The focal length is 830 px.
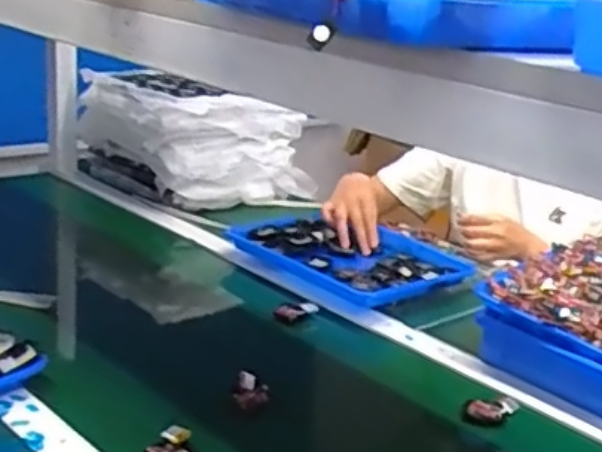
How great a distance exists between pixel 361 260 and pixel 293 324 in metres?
0.189

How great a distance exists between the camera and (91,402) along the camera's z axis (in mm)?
1659

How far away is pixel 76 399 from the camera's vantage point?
63.77 inches

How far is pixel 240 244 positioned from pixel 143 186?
11.58 inches

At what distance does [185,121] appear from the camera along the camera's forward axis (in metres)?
1.398

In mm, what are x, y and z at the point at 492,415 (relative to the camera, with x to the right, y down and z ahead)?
(202, 199, 855)

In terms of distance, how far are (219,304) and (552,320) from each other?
28.03 inches

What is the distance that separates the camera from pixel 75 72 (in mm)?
1491

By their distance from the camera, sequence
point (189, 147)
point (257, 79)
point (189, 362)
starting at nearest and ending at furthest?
point (257, 79)
point (189, 147)
point (189, 362)

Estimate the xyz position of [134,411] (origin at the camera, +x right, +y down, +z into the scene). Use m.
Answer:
(-0.332, 0.379, 1.779)

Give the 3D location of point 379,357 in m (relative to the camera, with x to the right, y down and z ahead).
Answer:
(0.104, 0.169, 1.069)

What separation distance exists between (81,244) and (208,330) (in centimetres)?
41.0

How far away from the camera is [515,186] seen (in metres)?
1.362

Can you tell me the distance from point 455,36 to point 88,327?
1551mm

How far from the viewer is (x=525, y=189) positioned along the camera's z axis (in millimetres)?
1337

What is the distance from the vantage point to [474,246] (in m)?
1.217

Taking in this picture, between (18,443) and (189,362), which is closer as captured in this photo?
(18,443)

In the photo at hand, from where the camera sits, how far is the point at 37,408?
0.843m

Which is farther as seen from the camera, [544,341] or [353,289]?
[353,289]

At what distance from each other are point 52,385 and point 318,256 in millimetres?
636

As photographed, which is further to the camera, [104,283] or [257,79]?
[104,283]

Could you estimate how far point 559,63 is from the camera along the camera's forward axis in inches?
14.45

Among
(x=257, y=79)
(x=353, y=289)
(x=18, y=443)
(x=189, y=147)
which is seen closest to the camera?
(x=257, y=79)
